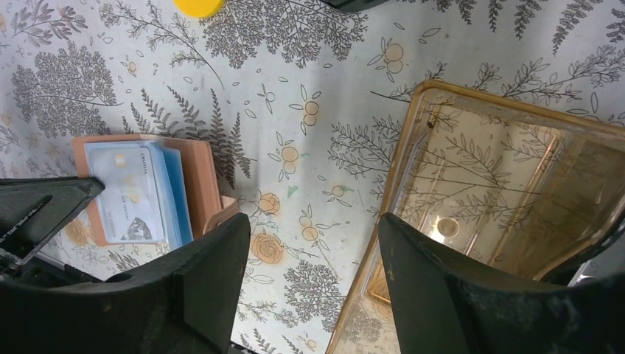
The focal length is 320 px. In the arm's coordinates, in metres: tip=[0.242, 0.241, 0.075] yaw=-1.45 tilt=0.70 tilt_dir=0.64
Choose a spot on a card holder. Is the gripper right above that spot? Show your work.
Card holder: at (214, 208)
Where the gripper would land: (356, 180)
Error right in the picture ≈ -0.093 m
Error up in the picture ≈ -0.022 m
Picture right, in the arm's axes = (cos(yaw), sin(yaw)) = (cos(-1.45), sin(-1.45)) = (0.121, -0.993)
Picture up, in the arm's axes = (-sin(yaw), cos(yaw)) = (0.993, 0.121)
Move = error right · picture right + error up · picture up = -0.093 · (0.121, -0.993) + (-0.022) · (0.993, 0.121) = (-0.033, 0.090) m
New position = tip + move = (0.242, 0.241) + (-0.033, 0.090) = (0.209, 0.331) m
Length of the move = √((-0.033)² + 0.090²) = 0.096 m
Lined up (within 0.02 m)? 0.096 ≥ 0.02, so no
